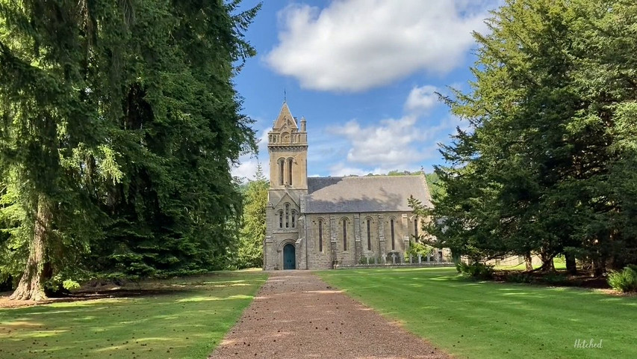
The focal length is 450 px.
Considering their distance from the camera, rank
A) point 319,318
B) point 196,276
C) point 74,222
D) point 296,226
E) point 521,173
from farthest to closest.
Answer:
point 296,226 > point 196,276 > point 521,173 > point 74,222 > point 319,318

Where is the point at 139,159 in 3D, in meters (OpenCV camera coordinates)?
(-6.14, -0.68, 15.31)

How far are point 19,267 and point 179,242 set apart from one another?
5564mm

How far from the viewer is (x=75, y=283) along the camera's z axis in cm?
1548

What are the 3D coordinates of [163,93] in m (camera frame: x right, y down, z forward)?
(-6.01, -3.35, 17.39)

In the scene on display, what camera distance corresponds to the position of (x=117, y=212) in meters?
17.9

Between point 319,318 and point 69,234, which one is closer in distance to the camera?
point 319,318

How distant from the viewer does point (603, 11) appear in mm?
17297

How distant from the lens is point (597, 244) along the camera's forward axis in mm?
16422

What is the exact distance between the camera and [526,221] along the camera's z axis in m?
18.7

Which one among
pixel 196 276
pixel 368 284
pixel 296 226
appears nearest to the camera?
pixel 368 284

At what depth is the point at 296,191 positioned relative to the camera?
54.8 metres

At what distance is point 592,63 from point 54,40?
1725 centimetres

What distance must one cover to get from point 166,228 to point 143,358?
38.1ft

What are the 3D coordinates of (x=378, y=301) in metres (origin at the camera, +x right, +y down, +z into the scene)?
(1.89, 3.82, 13.99)

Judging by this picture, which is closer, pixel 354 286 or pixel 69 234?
pixel 69 234

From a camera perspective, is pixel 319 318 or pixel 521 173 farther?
pixel 521 173

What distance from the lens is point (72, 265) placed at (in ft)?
52.2

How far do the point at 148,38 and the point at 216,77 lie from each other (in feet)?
43.1

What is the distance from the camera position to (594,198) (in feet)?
54.9

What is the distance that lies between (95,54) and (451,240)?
17.1 m

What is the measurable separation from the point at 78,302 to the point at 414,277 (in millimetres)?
17063

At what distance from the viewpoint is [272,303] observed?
1448 cm
